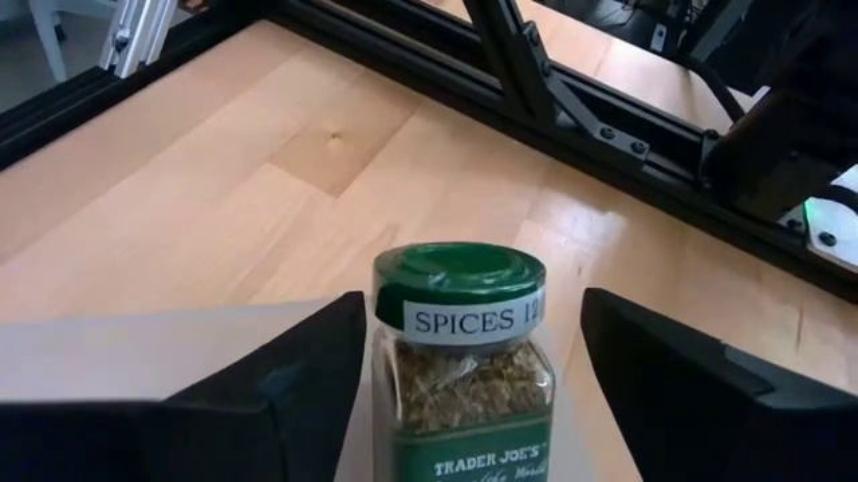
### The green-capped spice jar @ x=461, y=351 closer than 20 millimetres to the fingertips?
yes

